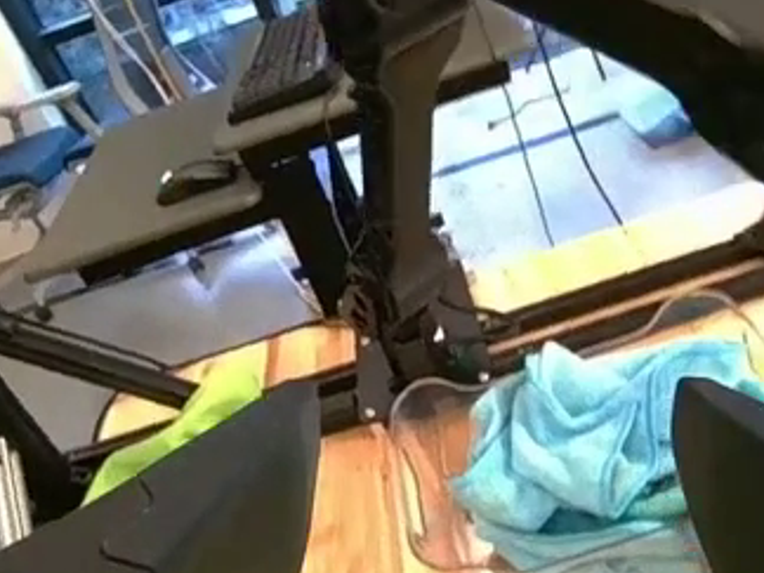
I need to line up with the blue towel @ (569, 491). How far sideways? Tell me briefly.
0.070 m right to line up with the blue towel.
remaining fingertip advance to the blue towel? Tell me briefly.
0.290 m.
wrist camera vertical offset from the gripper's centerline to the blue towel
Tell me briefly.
Estimate: 0.227 m down.
